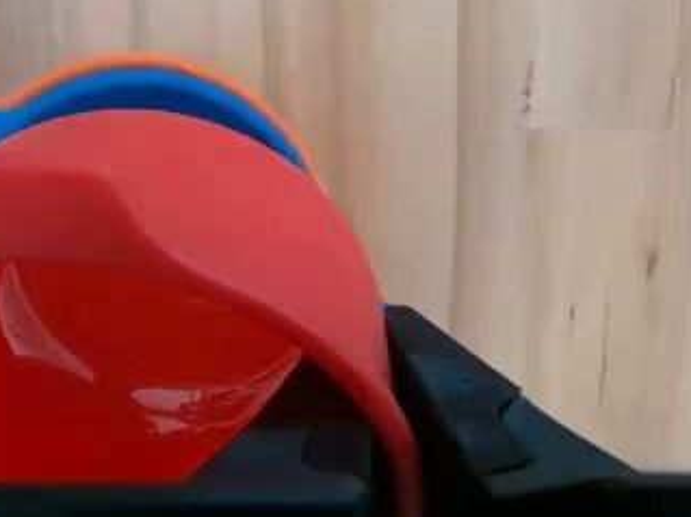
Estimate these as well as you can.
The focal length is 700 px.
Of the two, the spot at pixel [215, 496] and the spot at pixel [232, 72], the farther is the spot at pixel [232, 72].
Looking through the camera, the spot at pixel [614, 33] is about 21.0 centimetres away.
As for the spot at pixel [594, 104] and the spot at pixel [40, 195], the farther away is the spot at pixel [594, 104].
